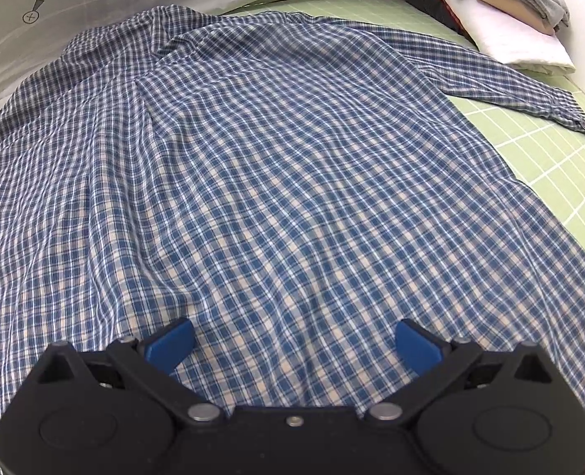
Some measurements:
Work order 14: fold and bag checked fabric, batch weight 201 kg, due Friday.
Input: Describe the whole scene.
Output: A rumpled checked cloth in blue and white covers most of the view, lying over a pale green surface with light grid lines. Some folded fabric sits in the top right corner. The two fingers of a black gripper reach in from the bottom edge.
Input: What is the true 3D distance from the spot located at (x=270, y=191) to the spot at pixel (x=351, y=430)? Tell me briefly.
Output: I get 0.156 m.
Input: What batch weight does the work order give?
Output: 201 kg
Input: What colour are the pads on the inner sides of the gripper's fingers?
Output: Blue
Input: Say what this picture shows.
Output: A large piece of blue and white checked fabric is spread out in front of a black gripper.
